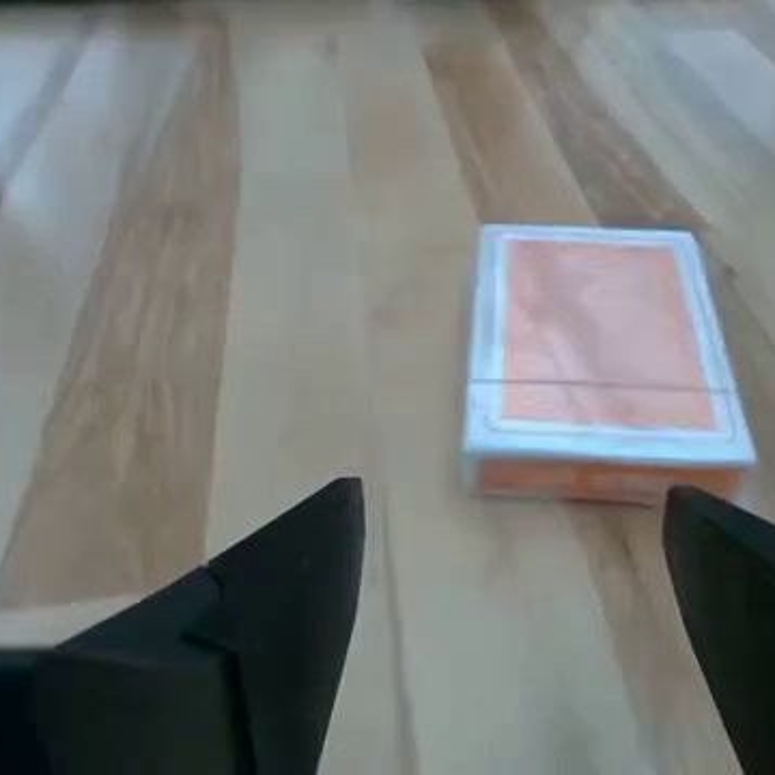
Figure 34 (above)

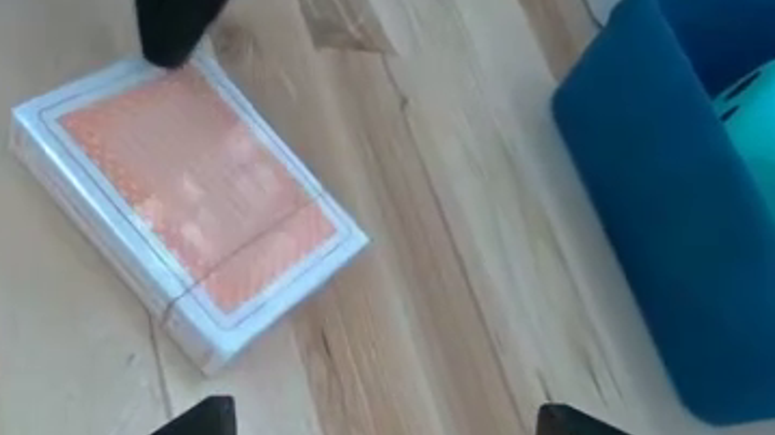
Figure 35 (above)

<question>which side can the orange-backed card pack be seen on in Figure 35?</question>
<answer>Left</answer>
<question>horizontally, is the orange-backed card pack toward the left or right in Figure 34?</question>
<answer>Right</answer>
